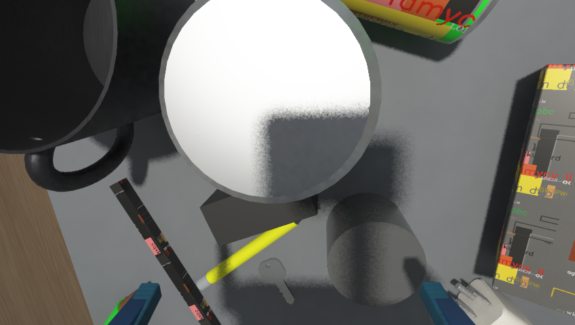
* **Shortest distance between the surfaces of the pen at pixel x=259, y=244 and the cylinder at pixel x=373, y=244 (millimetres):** 12 millimetres
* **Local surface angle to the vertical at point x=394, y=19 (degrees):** 14 deg
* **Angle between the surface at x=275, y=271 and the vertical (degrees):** 90 deg
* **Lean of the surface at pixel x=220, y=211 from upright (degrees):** 90 deg
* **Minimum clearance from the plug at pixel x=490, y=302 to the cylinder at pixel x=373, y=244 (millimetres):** 42 millimetres
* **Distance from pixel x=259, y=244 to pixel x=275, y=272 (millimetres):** 30 millimetres
